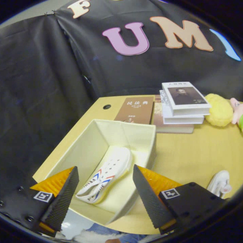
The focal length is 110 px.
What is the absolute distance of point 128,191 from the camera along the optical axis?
0.847ft

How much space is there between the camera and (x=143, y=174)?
0.376 feet

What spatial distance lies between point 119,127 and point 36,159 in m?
0.715

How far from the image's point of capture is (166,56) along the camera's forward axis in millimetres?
615

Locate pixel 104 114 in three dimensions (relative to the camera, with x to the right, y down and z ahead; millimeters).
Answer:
(-107, -56, 697)

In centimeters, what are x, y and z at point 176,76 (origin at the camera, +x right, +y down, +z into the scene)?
(42.6, -38.6, 69.5)

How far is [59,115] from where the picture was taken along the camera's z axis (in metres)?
0.765

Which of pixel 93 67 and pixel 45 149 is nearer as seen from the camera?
pixel 45 149

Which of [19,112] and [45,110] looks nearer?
[19,112]

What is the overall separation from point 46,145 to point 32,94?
1.462 feet

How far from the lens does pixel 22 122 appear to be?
505mm

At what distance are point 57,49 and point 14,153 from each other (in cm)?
100.7

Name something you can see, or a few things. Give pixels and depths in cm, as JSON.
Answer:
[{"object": "flatter book", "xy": [174, 127], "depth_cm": 40.5}, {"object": "storage box", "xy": [124, 135], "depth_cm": 32.3}, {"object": "brown book", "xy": [135, 109], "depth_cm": 55.8}, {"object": "stacked white books", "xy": [184, 101], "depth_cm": 39.3}, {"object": "counter", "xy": [191, 159], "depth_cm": 30.7}]

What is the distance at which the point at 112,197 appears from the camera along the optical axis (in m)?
0.245

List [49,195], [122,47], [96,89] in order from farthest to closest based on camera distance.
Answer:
1. [96,89]
2. [122,47]
3. [49,195]

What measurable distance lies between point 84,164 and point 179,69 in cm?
86.7

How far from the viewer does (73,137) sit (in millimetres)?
578

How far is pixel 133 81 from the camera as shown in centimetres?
87.7
